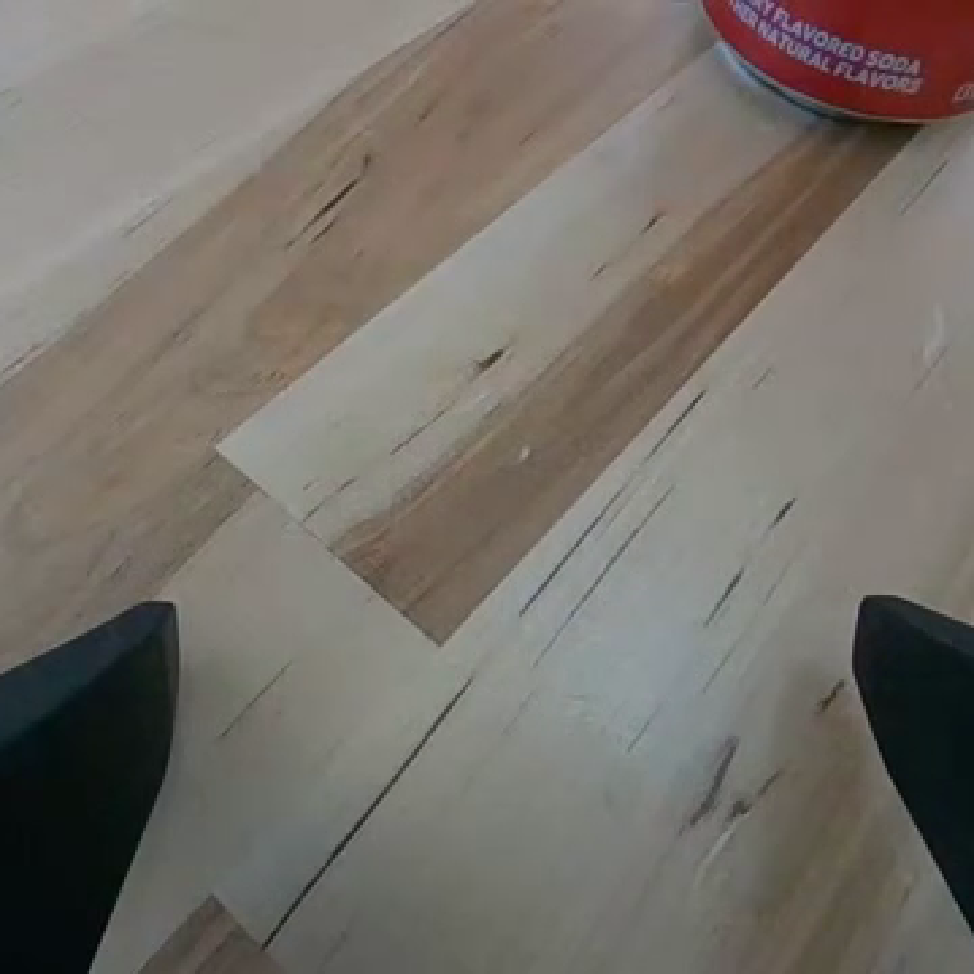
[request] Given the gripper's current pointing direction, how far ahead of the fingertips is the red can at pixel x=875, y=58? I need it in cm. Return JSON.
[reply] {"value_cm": 7.7}
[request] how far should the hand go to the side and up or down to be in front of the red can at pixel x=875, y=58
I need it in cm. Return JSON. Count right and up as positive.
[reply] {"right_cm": 6.8, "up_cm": 7.6}
